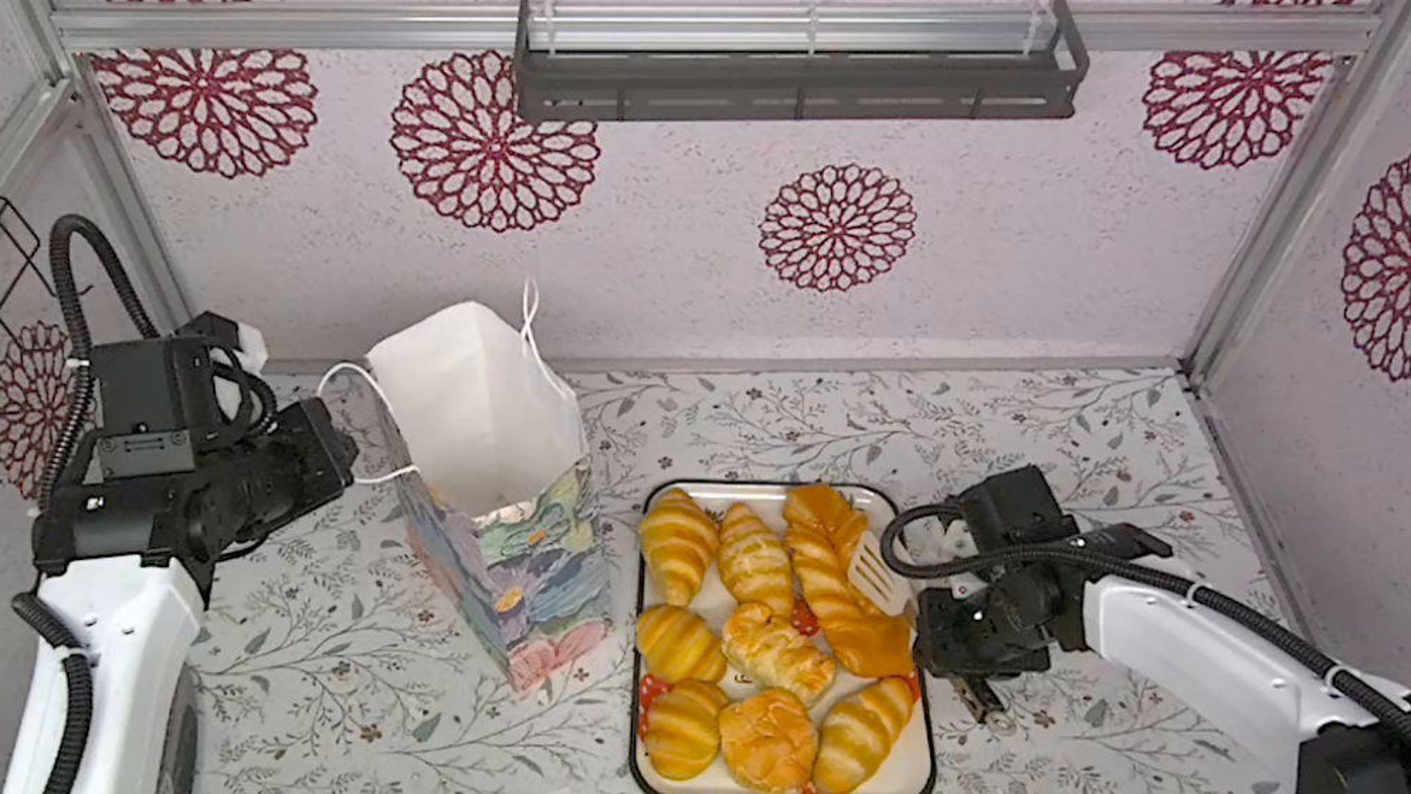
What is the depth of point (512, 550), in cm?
81.3
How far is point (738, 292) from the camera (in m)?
1.216
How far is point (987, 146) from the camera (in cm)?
107.3
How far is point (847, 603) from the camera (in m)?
0.991
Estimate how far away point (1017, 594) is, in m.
0.691
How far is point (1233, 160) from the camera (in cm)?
108.7
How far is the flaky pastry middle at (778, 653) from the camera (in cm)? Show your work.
True span: about 9.8 cm
Edge pixels: (736, 617), (819, 689)
Apparent span = sqrt((819 - 736)^2 + (689 - 617)^2) = 110 px
Focal length: about 1060 px
Distance = focal length * true span / apparent span = 1060 * 9.8 / 110 = 94.4 cm
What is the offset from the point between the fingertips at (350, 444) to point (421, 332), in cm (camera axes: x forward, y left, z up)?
10.7, -3.0, 9.8
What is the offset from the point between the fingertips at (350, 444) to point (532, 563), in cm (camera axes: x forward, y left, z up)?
5.3, -13.1, -9.5
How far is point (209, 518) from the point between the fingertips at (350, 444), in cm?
24.0
